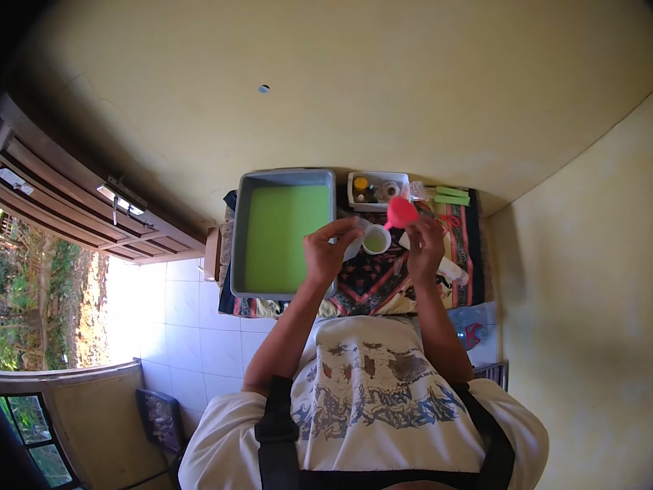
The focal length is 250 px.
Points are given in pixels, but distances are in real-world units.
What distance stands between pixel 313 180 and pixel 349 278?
0.339 metres

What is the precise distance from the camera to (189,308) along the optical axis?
1.505m

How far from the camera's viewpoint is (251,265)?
2.851 ft

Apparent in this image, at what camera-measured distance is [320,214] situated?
33.64 inches

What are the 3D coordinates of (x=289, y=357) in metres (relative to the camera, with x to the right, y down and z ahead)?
(-0.072, 0.205, 0.425)

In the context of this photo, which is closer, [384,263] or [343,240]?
[343,240]

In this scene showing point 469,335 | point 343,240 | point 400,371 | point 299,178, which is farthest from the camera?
point 469,335

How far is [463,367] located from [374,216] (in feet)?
1.891

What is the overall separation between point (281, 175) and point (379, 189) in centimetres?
33.6

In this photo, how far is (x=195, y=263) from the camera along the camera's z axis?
1544 mm

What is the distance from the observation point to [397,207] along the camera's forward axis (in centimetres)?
53.7

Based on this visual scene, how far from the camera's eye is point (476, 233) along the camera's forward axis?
83.2 centimetres

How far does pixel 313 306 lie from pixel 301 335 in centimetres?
6.1

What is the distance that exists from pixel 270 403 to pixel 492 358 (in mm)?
1287

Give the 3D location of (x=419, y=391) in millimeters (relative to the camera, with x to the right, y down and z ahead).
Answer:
(116, 192, 269)

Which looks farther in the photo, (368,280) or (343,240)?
(368,280)

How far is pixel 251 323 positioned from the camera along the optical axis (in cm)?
143.3

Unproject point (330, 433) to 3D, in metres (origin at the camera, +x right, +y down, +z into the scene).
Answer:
(-0.002, 0.201, 0.214)

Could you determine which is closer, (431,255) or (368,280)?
(431,255)

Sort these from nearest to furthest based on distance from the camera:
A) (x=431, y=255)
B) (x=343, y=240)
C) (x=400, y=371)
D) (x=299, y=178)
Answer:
(x=400, y=371) → (x=343, y=240) → (x=431, y=255) → (x=299, y=178)

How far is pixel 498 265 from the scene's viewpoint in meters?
1.118

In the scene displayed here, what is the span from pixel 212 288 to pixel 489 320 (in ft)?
5.552

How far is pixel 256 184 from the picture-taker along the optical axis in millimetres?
808
